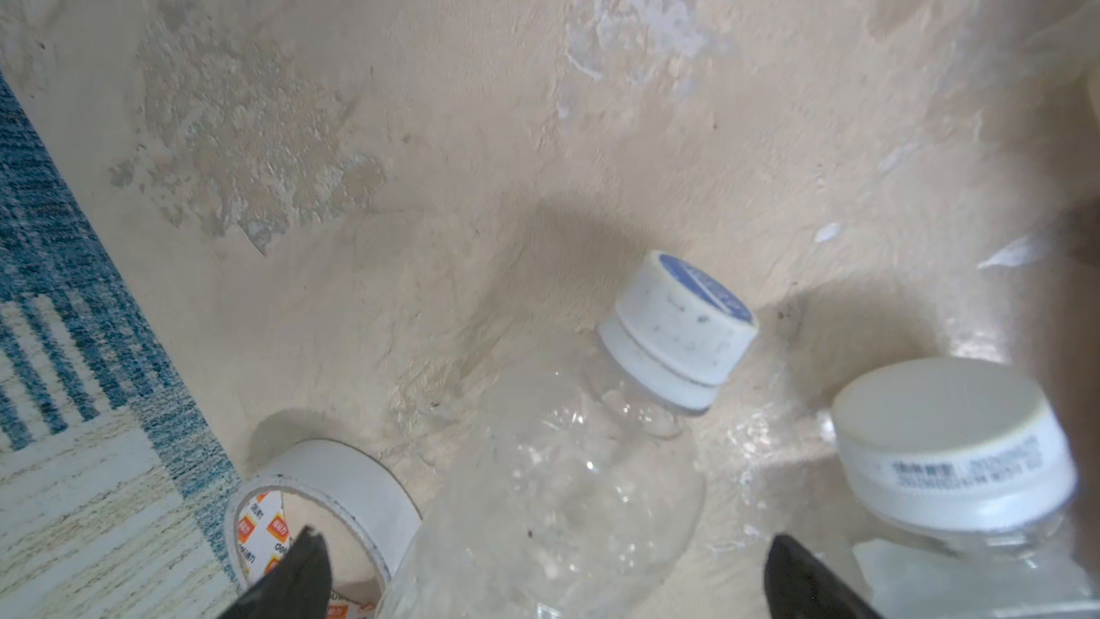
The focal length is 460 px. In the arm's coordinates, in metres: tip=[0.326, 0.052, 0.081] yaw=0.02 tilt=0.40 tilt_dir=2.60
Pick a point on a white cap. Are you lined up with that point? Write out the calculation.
White cap: pixel (679, 330)
Where the gripper would land: (610, 402)
Offset right in the picture ≈ 0.023 m
Offset up in the picture ≈ 0.041 m
Picture right, in the arm's axes = (cos(yaw), sin(yaw)) = (cos(0.02), sin(0.02)) = (1.000, 0.020)
Picture up, in the arm's axes = (-sin(yaw), cos(yaw)) = (-0.020, 1.000)
Move = offset right * picture right + offset up * picture up = 0.023 * (1.000, 0.020) + 0.041 * (-0.020, 1.000) = (0.022, 0.041) m
Target = tip + move = (0.326, 0.052) + (0.022, 0.041) = (0.348, 0.093) m
Length of the move = sqrt(0.022^2 + 0.041^2) = 0.047 m
Lined up (within 0.02 m)? 0.047 >= 0.02, so no
